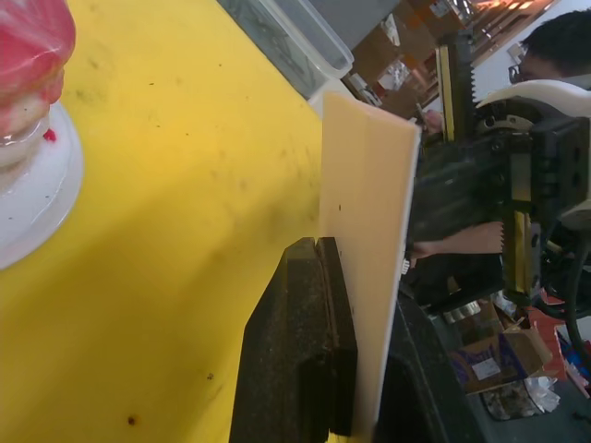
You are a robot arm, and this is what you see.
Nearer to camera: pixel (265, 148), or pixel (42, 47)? Of pixel (265, 148) and pixel (42, 47), nearest the camera position is pixel (42, 47).
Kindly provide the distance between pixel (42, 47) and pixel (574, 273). A straight line from pixel (42, 47) to pixel (574, 273) would be 25.1 cm long.
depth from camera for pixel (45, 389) The camera is separated from pixel (45, 389) by 11.3 cm.
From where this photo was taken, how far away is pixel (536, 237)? The range from the camera to pixel (536, 237) is 14.3 cm.
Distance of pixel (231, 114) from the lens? The camera is separated from pixel (231, 114) by 27.5 cm.
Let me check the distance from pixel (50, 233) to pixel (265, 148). The distance of pixel (50, 233) from pixel (265, 148) is about 18.1 cm.
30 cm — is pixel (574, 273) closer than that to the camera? yes
